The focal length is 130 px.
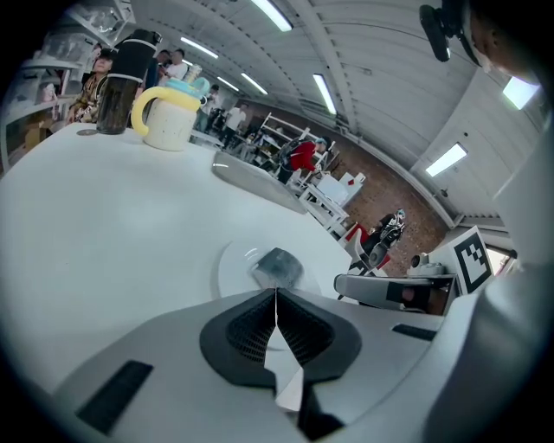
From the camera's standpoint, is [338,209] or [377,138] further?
[377,138]

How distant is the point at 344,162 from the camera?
130.95 inches

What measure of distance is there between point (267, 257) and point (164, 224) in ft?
0.440

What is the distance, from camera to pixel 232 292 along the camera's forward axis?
0.377 ft

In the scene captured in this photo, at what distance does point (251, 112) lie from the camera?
4.572 m

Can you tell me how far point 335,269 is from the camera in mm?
295

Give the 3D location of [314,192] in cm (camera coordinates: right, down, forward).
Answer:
(48.6, -37.5, 161.3)

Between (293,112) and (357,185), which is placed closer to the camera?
(357,185)

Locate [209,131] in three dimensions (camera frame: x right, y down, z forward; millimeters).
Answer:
(-2225, -3002, 3534)

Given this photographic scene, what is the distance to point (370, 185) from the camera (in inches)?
120.31

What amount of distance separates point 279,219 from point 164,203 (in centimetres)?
23.5

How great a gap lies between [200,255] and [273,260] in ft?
0.293

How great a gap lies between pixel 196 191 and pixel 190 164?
115mm

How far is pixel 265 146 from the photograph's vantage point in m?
3.809

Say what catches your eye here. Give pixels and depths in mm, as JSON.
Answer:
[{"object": "plate", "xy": [233, 267], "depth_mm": 138}]

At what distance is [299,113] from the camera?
3712 mm

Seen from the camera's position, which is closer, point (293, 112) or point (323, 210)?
point (323, 210)

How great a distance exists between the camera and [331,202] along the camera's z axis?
161.2cm
